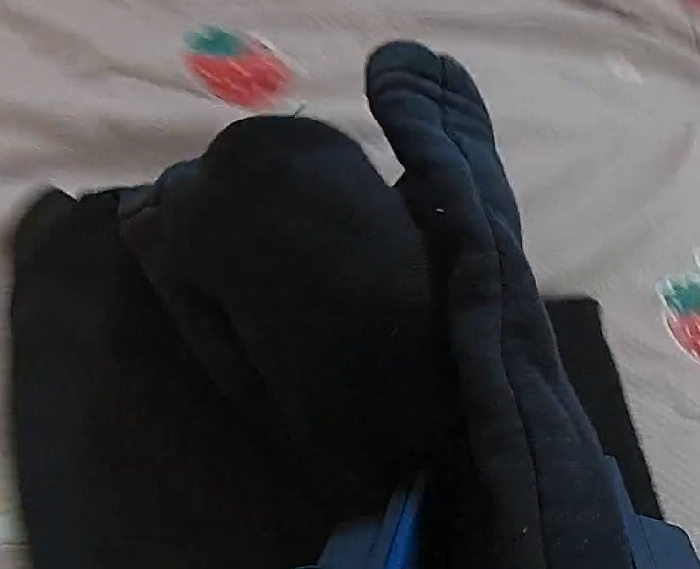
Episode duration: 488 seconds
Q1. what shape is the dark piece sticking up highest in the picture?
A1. It's long and narrow with a rounded end at the top.

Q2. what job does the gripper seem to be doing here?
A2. Handling or folding dark clothing

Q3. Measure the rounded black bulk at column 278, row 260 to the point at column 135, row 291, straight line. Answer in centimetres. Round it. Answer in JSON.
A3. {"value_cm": 9}

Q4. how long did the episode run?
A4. 488 seconds

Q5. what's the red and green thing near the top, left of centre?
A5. It's a strawberry printed on the pale sheet.

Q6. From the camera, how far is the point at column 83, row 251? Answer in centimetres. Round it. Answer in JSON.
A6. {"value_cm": 19}

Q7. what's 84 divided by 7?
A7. 12

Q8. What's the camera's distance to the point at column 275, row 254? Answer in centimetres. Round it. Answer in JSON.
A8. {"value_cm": 12}

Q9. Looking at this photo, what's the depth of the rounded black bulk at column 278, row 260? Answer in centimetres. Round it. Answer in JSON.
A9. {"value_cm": 12}

